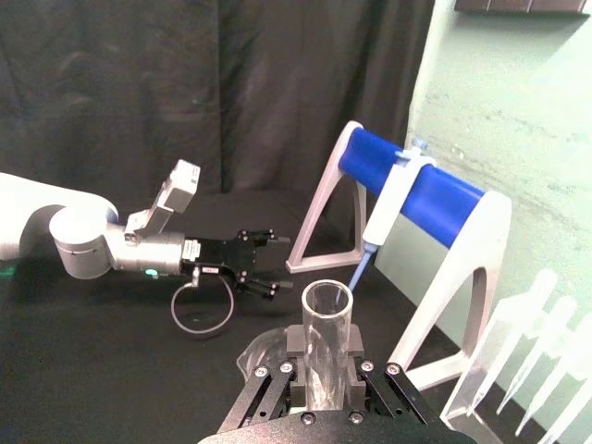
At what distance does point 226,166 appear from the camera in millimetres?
903

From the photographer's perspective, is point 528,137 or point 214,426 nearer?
point 214,426

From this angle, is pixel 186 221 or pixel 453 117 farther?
pixel 453 117

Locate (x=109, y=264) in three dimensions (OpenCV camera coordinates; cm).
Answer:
(-24.1, 5.4, 47.1)

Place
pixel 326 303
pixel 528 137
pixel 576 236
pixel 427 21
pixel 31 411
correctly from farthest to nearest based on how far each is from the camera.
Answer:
1. pixel 427 21
2. pixel 528 137
3. pixel 576 236
4. pixel 31 411
5. pixel 326 303

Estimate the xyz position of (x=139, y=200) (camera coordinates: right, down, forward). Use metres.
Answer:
(-0.362, -0.052, 0.844)

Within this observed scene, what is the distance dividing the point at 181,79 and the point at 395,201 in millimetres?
549

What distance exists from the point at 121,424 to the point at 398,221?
88.2 centimetres

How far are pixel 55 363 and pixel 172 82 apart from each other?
561 millimetres

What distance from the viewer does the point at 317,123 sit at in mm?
919

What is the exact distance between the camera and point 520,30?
70.0cm

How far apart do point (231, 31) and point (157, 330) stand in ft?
1.998

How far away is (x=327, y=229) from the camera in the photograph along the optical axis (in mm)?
826

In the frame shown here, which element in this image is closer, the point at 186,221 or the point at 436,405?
the point at 436,405

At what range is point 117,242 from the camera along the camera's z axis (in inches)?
17.30

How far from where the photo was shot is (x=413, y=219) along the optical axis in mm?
444

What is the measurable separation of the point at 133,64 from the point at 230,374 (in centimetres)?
61.0

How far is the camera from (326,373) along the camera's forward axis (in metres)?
0.139

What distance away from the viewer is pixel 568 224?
2.156ft

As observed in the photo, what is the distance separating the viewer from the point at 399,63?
0.877 m

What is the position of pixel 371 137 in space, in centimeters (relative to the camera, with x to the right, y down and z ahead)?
(11.1, -12.5, 53.3)

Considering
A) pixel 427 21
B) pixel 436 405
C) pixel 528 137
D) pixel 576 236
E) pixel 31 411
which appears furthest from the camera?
pixel 427 21

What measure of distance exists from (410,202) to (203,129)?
0.546 m
